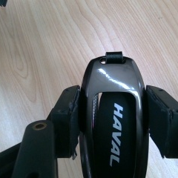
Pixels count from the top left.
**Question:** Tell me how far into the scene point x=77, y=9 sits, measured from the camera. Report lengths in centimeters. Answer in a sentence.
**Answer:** From where the picture was taken, point x=77, y=9 is about 24.3 centimeters away.

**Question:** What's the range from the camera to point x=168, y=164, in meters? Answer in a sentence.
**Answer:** Looking through the camera, point x=168, y=164 is about 0.183 meters away.

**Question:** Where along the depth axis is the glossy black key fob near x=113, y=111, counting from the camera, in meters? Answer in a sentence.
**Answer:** The glossy black key fob near x=113, y=111 lies at roughly 0.086 meters from the camera.

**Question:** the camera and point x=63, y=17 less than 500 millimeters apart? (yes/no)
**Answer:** yes

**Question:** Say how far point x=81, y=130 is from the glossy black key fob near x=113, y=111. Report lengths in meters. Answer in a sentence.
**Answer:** Point x=81, y=130 and the glossy black key fob near x=113, y=111 are 0.021 meters apart.

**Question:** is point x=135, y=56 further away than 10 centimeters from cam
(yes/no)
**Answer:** yes

